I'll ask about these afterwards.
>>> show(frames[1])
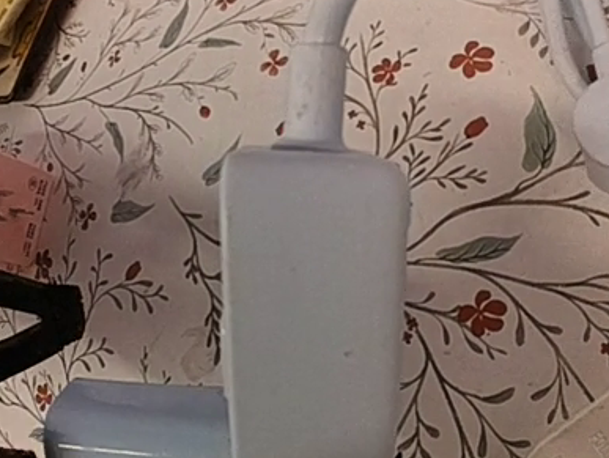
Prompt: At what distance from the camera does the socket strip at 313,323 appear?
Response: 7.4 centimeters

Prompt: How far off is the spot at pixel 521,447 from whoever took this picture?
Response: 15.0 centimeters

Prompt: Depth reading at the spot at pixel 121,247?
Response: 25.9 centimeters

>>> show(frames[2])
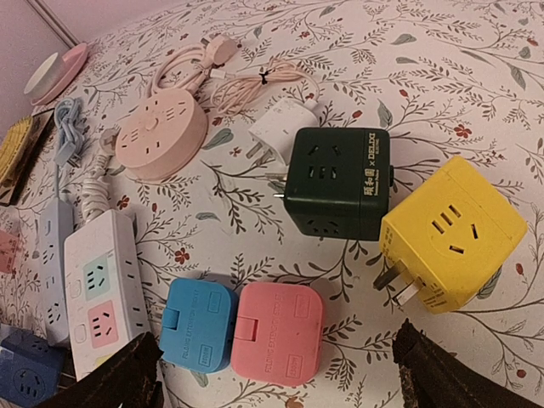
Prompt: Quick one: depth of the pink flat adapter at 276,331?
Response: 16.5 centimeters

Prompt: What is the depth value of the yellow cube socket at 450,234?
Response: 11.8 centimeters

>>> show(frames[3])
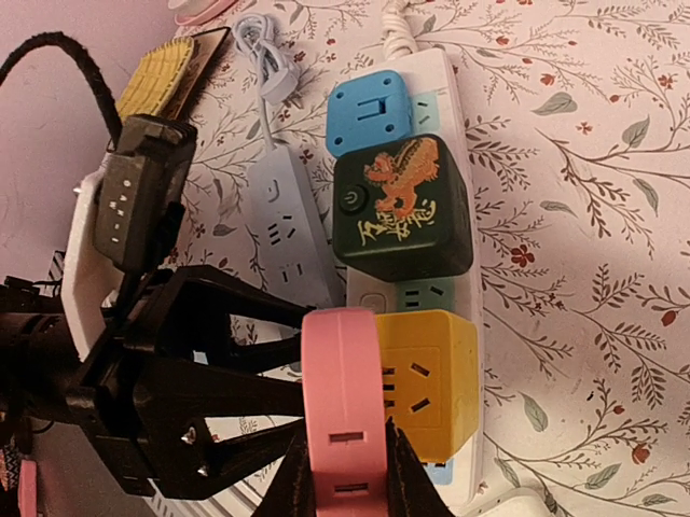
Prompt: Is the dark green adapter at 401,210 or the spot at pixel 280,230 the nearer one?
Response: the dark green adapter at 401,210

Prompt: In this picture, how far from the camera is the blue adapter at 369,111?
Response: 22.7 centimeters

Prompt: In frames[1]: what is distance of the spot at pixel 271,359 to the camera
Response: 7.5 centimeters

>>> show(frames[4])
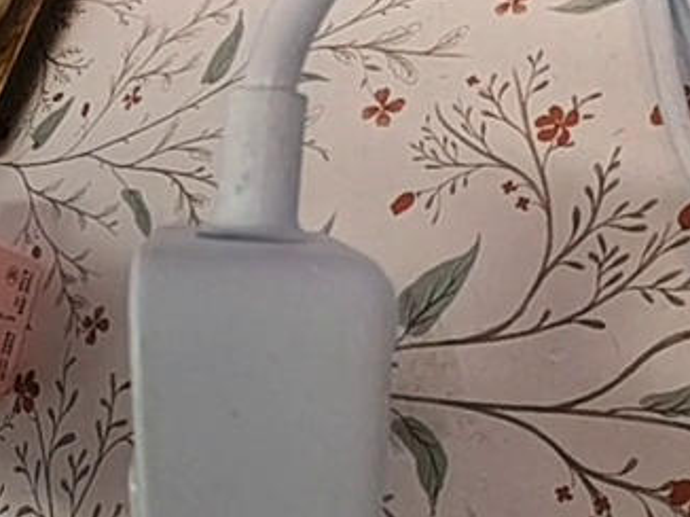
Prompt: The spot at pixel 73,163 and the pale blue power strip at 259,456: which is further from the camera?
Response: the spot at pixel 73,163

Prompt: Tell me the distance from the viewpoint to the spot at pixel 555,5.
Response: 20.8 centimeters

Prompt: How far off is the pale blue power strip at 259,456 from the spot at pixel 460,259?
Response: 13.1 centimeters

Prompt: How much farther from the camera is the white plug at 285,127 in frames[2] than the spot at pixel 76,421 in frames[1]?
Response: 11.6 centimeters

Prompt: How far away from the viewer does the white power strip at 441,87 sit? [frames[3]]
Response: 22.6 centimeters

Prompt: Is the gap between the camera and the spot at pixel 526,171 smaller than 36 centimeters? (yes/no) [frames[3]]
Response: yes

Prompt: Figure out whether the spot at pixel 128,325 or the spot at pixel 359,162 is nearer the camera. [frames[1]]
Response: the spot at pixel 359,162

